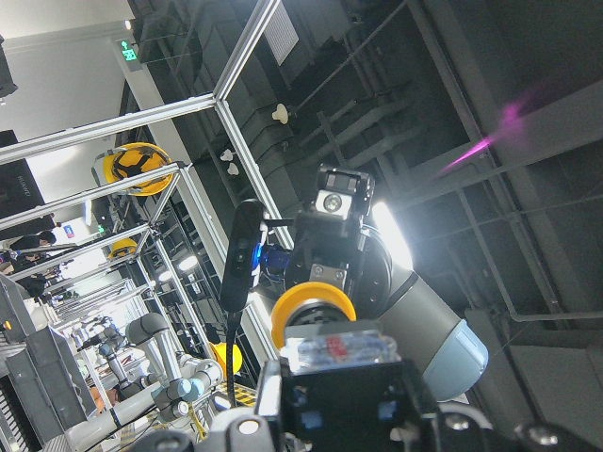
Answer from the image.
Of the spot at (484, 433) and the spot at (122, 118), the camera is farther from the spot at (122, 118).
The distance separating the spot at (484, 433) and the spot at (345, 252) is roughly 5.4 inches.
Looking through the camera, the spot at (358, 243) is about 9.1 inches away.
